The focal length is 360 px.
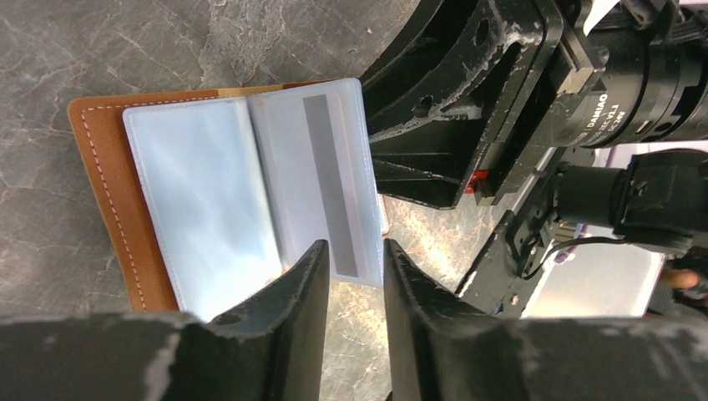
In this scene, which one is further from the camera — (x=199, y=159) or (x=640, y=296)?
(x=640, y=296)

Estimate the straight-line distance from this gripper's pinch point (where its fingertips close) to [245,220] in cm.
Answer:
5.8

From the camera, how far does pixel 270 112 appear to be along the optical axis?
0.16m

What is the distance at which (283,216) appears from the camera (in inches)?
7.07

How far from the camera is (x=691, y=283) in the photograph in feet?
8.73

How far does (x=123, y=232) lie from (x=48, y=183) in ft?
0.14

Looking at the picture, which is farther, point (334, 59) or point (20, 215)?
point (334, 59)

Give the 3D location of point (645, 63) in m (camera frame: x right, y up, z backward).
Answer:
(0.103, 0.050, -0.129)

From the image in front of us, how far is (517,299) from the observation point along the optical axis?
0.38m

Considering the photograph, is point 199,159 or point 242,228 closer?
point 199,159

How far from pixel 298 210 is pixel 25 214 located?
10.5 cm

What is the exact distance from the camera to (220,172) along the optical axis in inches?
6.29

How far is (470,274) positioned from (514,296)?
0.267 feet

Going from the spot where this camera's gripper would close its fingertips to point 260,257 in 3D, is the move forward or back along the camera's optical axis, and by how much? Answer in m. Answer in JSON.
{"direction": "forward", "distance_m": 0.033}

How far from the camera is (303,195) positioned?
0.16 metres

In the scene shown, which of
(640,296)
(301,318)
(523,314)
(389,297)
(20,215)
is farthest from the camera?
(640,296)

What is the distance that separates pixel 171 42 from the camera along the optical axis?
159mm

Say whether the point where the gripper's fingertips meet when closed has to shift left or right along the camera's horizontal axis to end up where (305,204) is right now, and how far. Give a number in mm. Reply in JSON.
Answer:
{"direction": "left", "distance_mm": 23}

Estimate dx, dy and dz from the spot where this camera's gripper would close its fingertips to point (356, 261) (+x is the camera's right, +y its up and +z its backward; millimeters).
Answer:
(0, -7, -5)

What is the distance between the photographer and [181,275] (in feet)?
0.47

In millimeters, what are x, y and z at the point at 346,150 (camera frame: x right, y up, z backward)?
(-5, 19, -138)

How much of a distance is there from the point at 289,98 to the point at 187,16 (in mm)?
63

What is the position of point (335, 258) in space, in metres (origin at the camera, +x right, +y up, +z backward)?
(-0.011, -0.026, -0.163)

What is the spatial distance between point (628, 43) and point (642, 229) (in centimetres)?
25.3

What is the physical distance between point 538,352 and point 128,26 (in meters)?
0.18

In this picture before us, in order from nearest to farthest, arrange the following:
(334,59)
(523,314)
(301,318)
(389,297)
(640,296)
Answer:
1. (301,318)
2. (389,297)
3. (334,59)
4. (523,314)
5. (640,296)

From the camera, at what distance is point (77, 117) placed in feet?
0.38
